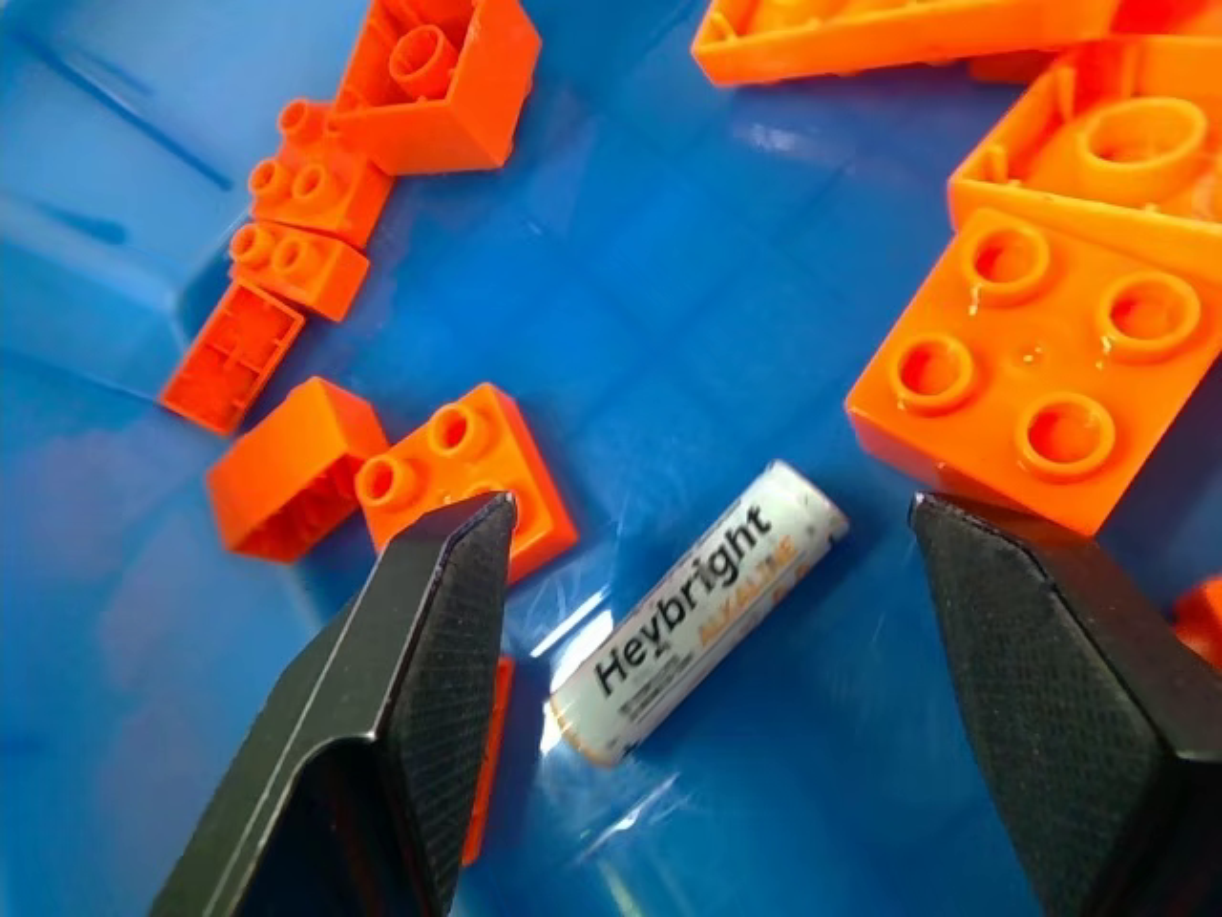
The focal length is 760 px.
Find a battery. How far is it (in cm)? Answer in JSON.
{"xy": [699, 606], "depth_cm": 10.5}
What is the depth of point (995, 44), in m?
0.108
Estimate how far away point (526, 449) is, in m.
0.129
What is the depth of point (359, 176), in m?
0.170
